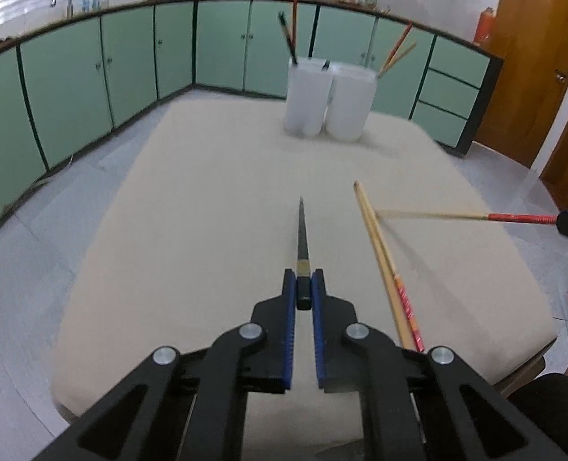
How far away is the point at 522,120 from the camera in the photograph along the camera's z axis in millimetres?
1564

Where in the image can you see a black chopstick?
[301,231]

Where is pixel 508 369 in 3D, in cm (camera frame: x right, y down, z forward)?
(23.3, 15.6, 19.2)

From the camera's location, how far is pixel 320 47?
145.3cm

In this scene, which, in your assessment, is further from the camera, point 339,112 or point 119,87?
point 119,87

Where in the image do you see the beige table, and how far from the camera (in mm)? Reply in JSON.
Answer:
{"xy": [210, 196], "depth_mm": 329}

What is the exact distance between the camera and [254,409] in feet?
0.568

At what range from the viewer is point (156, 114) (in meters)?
1.604

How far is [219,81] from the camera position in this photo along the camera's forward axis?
6.102 ft

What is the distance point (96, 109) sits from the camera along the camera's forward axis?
45.39 inches

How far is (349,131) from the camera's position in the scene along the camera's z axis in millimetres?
454

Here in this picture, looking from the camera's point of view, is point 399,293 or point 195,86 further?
point 195,86

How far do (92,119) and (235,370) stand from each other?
1641 mm

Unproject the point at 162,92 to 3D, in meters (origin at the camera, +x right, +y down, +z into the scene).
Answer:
(-0.879, -0.955, 1.649)

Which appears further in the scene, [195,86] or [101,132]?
[195,86]

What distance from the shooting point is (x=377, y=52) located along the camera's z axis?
134.9 centimetres

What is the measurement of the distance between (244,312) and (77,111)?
1.489m

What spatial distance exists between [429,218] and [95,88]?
5.249ft

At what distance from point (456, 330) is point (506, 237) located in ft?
0.722
